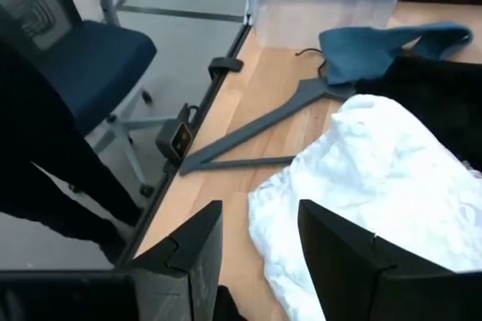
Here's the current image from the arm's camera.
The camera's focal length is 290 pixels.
Q1. sideways offset the black cloth seen at (451, 93) vs gripper
Use centimeters.
A1. 27.0 centimetres to the right or so.

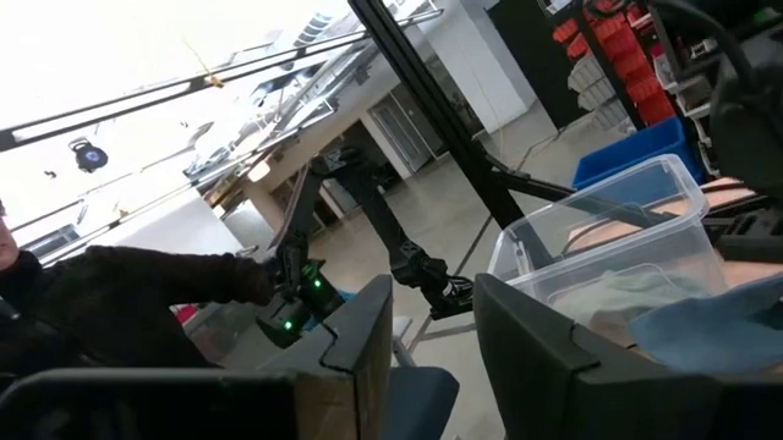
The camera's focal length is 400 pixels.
Q2. sideways offset the cloth seen at (713, 335) vs gripper
Use centimeters.
A2. 30.1 centimetres to the right or so.

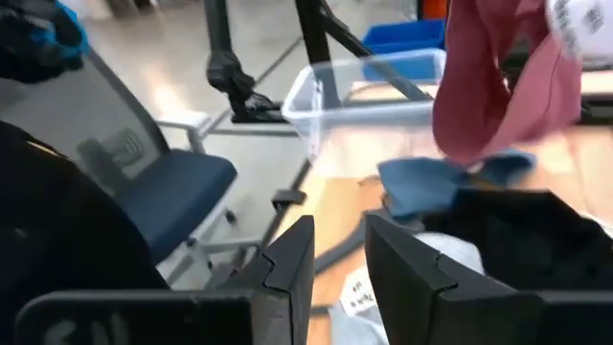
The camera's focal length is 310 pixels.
Q3. sideways offset the black cloth seen at (543, 245) vs gripper
Use centimeters.
A3. 23.9 centimetres to the right or so.

